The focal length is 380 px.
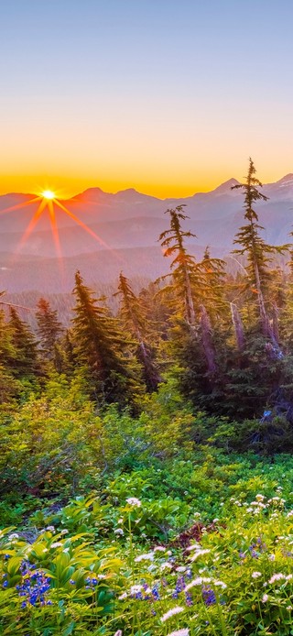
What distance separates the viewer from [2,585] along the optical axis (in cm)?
255

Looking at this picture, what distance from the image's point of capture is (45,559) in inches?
116

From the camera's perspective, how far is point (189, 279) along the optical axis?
1989 cm

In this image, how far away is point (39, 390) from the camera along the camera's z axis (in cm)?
2200

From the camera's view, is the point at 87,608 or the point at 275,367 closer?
the point at 87,608

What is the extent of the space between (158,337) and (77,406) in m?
15.8

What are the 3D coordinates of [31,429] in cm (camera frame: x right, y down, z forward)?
(-256, 248, 847)

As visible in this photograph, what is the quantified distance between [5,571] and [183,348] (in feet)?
49.2

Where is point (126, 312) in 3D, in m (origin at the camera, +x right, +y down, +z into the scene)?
(-1.29, -0.33, 24.92)

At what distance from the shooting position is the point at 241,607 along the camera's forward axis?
102 inches

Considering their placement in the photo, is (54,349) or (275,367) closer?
(275,367)

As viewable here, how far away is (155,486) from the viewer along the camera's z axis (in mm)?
6336

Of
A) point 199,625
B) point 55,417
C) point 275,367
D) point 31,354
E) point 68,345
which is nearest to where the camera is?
point 199,625

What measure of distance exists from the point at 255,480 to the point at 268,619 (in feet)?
14.4

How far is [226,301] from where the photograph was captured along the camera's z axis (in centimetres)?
2009

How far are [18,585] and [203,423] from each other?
12668mm

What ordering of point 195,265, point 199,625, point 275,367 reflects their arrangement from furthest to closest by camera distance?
point 195,265 > point 275,367 > point 199,625

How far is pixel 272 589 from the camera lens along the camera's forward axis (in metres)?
2.63

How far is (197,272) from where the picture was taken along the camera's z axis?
2039cm

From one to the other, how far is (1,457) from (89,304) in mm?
15303

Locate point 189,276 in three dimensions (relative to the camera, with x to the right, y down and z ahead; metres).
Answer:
(2.28, -2.18, 19.92)

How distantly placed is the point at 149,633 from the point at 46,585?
2.28 feet

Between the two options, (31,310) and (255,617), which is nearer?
(255,617)
